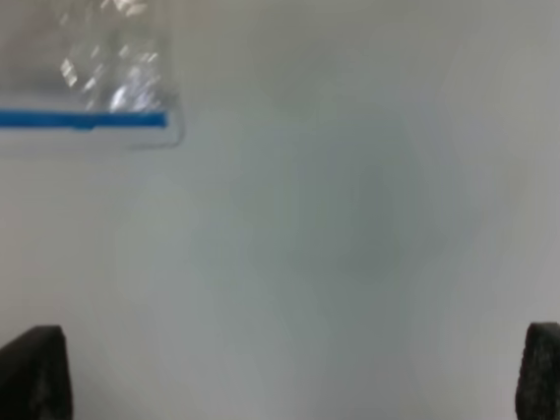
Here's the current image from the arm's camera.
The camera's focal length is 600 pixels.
In this picture, how far from the camera is the point at 64,245?
A) 0.389 meters
B) 0.227 meters
A

How far from the camera would you say the point at 340,173 is?
A) 0.365 meters
B) 0.634 meters
A

Estimate depth: the point at 129,74.
A) 0.212 meters
B) 0.386 meters
B

Tell me the distance from the viewpoint to the point at 193,325.
A) 0.211 meters
B) 0.374 meters
B

Checking: how far is the point at 372,20 from my camera right now?
A) 0.243 meters
B) 0.160 meters
C) 0.369 meters
C

Along the viewing direction, how far away is the point at 488,274?
A) 0.349 meters
B) 0.168 meters
C) 0.724 meters
A

